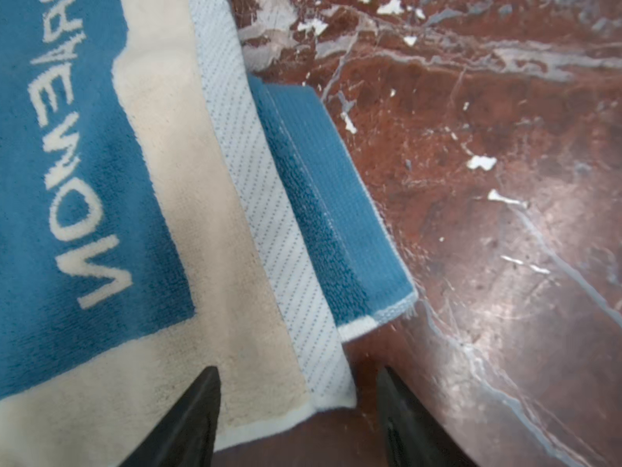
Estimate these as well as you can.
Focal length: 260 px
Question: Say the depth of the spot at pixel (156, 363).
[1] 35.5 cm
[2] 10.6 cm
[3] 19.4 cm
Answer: [2] 10.6 cm

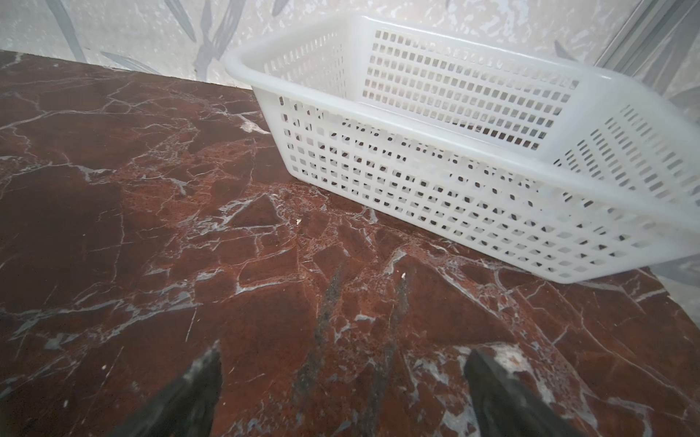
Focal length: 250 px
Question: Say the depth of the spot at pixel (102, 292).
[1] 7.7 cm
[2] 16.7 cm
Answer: [2] 16.7 cm

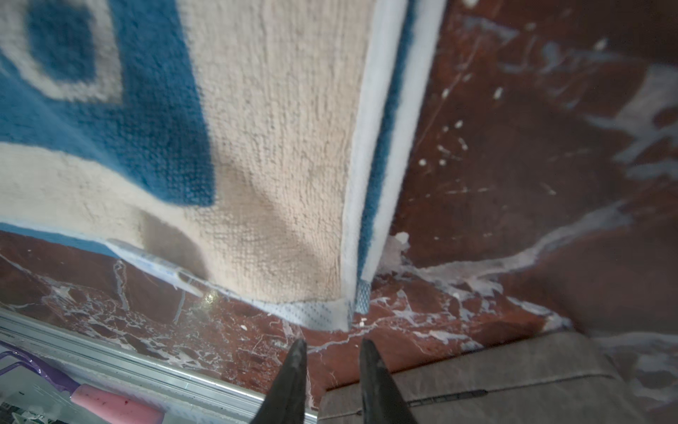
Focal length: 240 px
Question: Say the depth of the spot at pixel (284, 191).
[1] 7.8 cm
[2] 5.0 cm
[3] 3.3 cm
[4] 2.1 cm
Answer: [1] 7.8 cm

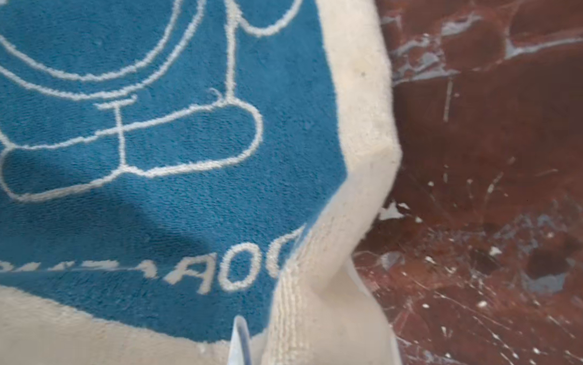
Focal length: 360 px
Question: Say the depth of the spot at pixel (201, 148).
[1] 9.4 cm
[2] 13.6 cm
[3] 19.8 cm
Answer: [3] 19.8 cm

